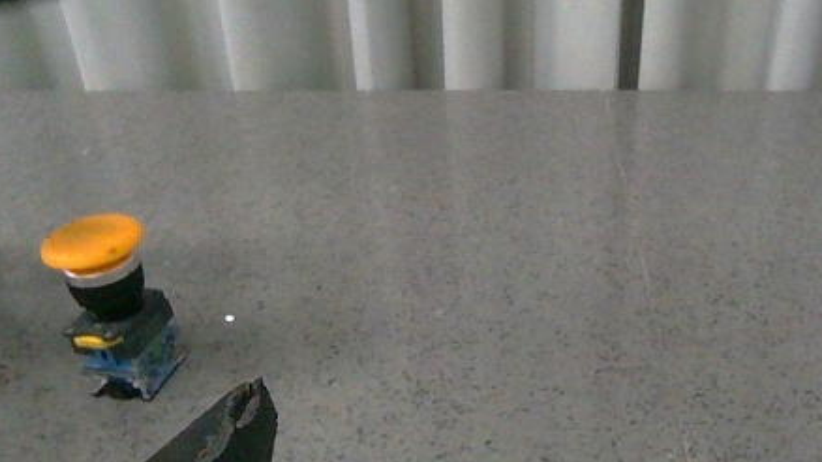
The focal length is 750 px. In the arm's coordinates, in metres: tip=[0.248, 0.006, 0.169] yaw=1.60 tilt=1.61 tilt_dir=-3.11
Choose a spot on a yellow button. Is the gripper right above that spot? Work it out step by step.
Yellow button: pixel (107, 299)
Where the gripper would land: below the picture
Gap right in the picture ≈ -0.170 m
Gap up in the picture ≈ 0.178 m
Picture right, in the arm's axes = (cos(yaw), sin(yaw)) = (cos(1.60), sin(1.60)) = (-0.029, 1.000)
Picture up, in the arm's axes = (-sin(yaw), cos(yaw)) = (-1.000, -0.029)
Move = gap right × picture right + gap up × picture up = -0.170 × (-0.029, 1.000) + 0.178 × (-1.000, -0.029) = (-0.173, -0.175) m
New position = tip + move = (0.248, 0.006) + (-0.173, -0.175) = (0.075, -0.169) m
Length of the move = √((-0.173)² + (-0.175)²) = 0.246 m
Lined up (within 0.02 m)? 0.246 ≥ 0.02, so no
